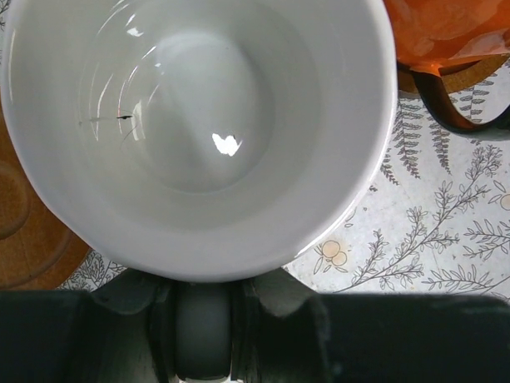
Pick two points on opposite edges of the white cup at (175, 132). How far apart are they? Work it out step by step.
True size ≈ 8.7 cm
Opposite edges: (9, 132), (389, 132)
Size in pixels = 389 - 9 = 380 px
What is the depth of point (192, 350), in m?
0.088
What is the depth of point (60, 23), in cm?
8.8
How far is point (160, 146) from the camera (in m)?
0.115
